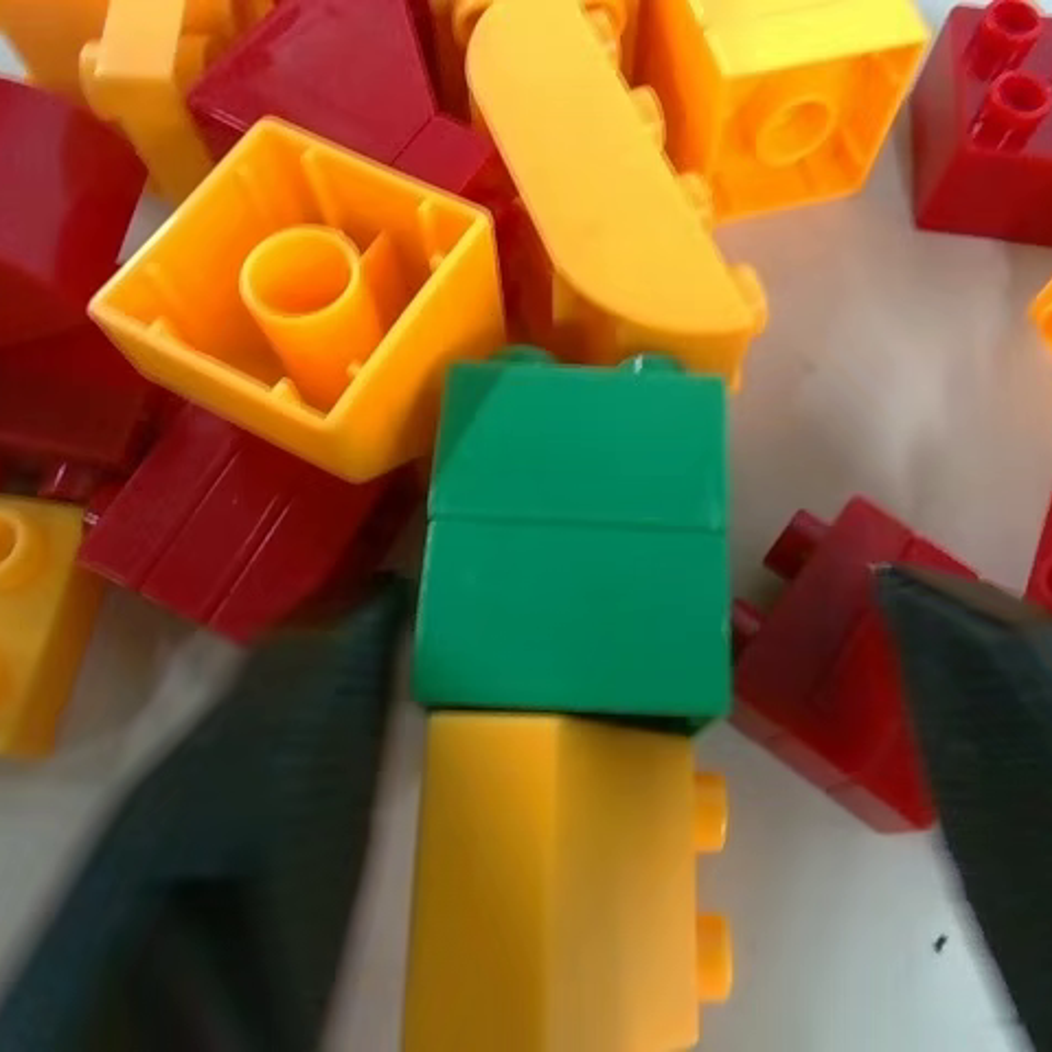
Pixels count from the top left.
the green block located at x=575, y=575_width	3.0 centimeters
